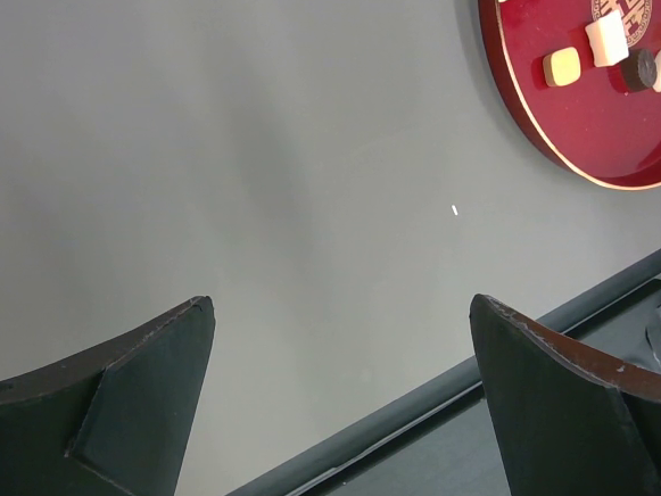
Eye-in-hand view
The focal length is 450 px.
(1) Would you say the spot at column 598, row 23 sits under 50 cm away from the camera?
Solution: yep
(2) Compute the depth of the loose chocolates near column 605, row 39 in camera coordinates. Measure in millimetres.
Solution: 335 mm
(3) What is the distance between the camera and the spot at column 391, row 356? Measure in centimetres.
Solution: 32.7 cm
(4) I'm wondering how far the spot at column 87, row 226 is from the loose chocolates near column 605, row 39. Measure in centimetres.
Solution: 38.7 cm
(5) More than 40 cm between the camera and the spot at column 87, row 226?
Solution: nope
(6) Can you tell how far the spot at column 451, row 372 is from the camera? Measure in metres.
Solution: 0.353 m
